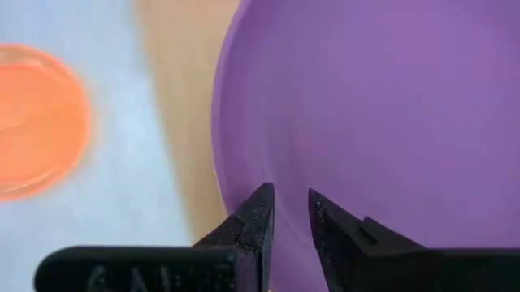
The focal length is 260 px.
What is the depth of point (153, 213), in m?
0.27
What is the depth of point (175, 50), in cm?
28.6
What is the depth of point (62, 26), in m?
0.28
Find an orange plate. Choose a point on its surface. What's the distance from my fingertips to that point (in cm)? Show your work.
Where the fingertips would meet: at (286, 191), depth ≈ 10.9 cm
Orange plate: at (44, 105), depth ≈ 26.7 cm
Forward = object depth − fingertip depth = 26.7 − 10.9 = 15.8 cm
Right of the fingertips ≈ -23.3 cm
Down from the fingertips ≈ -6.2 cm
Straight-line distance = √(forward² + right² + down²) = √(15.8² + (-23.3)² + (-6.2)²) = 28.8 cm
